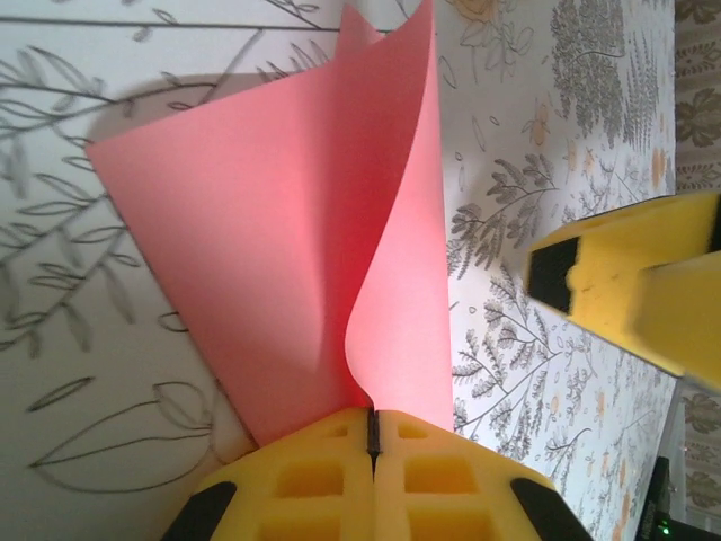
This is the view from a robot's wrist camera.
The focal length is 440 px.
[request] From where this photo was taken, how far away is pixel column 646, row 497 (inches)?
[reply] About 17.1 in from the camera.
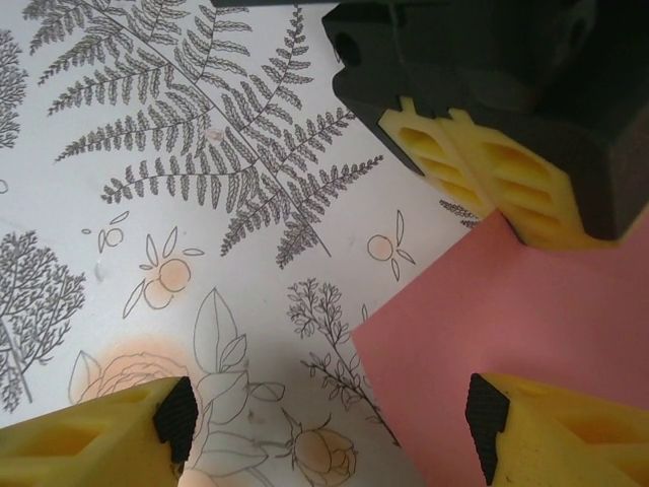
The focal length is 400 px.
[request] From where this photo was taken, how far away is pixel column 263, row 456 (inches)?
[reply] About 4.6 in from the camera.
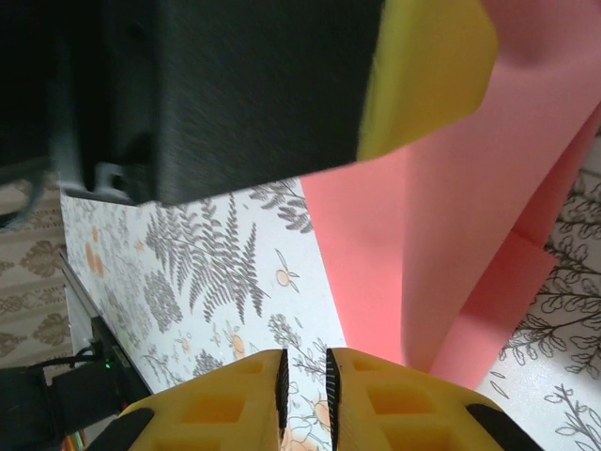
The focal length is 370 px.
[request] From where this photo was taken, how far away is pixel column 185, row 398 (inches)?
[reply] About 2.6 in from the camera.
